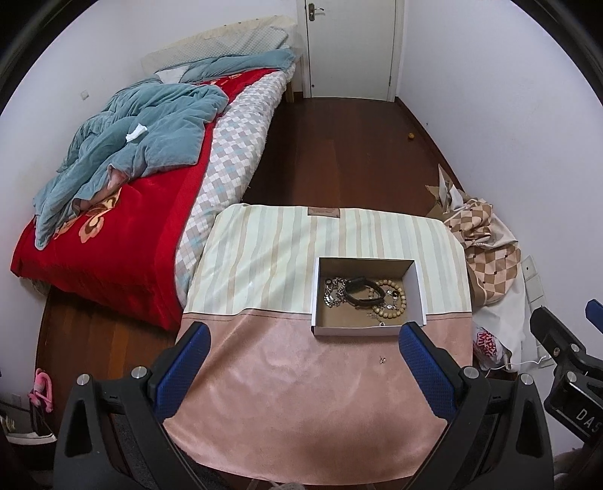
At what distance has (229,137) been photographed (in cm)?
69.3

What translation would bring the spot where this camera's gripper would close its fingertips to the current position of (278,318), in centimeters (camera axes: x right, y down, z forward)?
(-4.4, 7.8, 27.5)

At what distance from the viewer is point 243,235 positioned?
1.650 feet

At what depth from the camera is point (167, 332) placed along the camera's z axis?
0.825m

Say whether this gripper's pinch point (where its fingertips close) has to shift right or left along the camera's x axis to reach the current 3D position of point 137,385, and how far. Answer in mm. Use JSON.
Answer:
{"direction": "left", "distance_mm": 59}

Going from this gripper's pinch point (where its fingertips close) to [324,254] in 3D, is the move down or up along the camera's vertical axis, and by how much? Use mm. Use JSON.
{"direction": "up", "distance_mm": 37}

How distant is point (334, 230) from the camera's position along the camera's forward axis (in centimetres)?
49.1

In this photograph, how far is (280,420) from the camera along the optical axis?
1.017ft

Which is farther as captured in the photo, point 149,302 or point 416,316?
point 149,302

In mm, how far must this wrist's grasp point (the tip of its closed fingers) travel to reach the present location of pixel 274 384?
285

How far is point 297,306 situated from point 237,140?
60.0 cm

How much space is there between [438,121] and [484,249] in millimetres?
1071

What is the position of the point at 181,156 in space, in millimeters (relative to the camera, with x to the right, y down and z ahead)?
(-362, -294, 574)

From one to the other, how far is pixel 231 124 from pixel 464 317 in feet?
3.063

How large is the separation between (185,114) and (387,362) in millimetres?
910

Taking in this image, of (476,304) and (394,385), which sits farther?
(476,304)

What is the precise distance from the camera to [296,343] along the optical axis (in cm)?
38.2

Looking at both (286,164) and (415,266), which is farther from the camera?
(286,164)

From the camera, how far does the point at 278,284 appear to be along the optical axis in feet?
1.392

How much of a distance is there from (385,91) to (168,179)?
2254 mm

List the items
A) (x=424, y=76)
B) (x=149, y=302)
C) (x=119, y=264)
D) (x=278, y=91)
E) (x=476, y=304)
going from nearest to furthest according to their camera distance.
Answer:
(x=119, y=264) → (x=149, y=302) → (x=476, y=304) → (x=278, y=91) → (x=424, y=76)

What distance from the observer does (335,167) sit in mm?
1300

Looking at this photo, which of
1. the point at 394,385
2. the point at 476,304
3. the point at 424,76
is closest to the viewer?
the point at 394,385

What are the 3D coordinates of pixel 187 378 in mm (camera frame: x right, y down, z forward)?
(-50, 53, 80)

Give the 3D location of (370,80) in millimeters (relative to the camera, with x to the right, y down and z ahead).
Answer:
(659, -1710, 1710)

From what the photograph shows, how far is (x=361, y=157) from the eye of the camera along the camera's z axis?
135.4cm

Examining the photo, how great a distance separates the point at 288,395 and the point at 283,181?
1130mm
